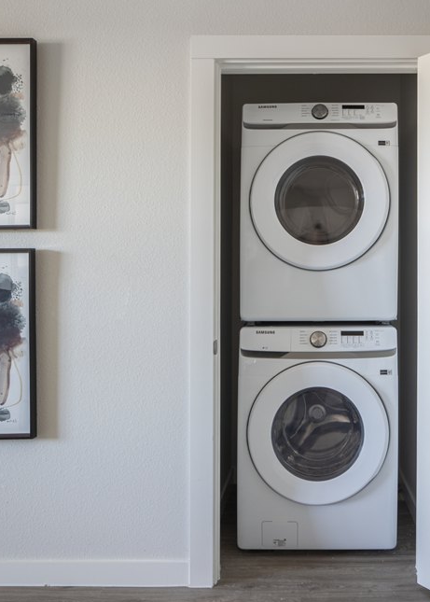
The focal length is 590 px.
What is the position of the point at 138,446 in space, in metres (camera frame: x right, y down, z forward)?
(-0.28, 0.53, 2.21)

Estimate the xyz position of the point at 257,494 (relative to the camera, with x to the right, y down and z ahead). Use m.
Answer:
(0.17, 0.78, 2.44)

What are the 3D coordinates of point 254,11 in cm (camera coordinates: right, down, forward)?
(14, -104, 207)

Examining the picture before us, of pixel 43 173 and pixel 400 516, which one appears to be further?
pixel 400 516

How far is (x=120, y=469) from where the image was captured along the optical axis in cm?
222

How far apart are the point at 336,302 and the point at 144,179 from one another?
0.91m

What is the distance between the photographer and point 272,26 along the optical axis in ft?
6.80

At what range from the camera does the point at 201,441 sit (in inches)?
85.7

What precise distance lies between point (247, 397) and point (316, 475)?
0.42 meters

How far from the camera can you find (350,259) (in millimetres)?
2332

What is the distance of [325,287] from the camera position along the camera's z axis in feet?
7.79

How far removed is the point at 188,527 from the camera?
7.26 ft

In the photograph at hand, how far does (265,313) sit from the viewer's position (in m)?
2.42

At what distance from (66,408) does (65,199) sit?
765 millimetres

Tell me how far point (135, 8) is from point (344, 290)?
4.36 ft

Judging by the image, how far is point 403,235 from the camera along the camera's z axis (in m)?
3.07

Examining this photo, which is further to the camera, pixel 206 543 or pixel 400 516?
pixel 400 516

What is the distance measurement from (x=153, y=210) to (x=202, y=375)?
626 mm

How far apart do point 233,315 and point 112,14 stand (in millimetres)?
1728

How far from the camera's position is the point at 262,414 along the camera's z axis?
7.87 feet
